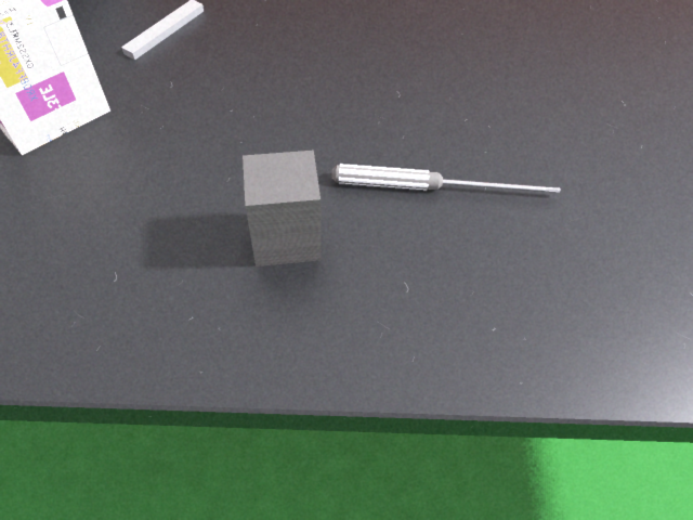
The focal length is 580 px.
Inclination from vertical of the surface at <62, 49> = 0 deg
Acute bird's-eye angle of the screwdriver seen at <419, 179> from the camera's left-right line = 4 deg
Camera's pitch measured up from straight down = 34 deg
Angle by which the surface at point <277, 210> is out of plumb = 0 deg
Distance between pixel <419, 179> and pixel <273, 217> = 4.6 inches
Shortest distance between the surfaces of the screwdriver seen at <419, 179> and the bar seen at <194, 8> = 8.0 inches
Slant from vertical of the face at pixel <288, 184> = 90 deg
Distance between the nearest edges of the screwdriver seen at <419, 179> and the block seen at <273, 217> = 1.1 inches
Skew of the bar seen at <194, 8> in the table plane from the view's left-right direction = 57 deg
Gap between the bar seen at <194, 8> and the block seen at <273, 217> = 7.7 inches
